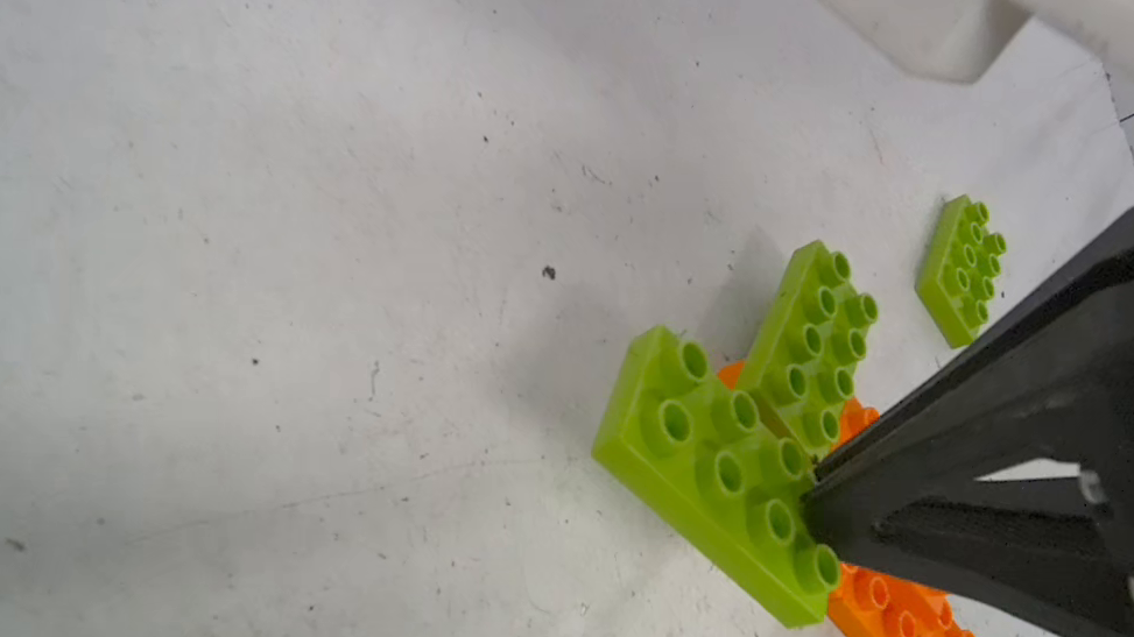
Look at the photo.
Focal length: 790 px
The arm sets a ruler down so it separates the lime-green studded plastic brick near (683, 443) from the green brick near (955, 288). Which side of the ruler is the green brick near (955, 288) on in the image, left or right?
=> right
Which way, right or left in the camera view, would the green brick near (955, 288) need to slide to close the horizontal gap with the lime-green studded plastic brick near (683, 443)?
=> left
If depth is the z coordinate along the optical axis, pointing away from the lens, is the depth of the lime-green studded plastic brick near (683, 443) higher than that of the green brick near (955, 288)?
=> no
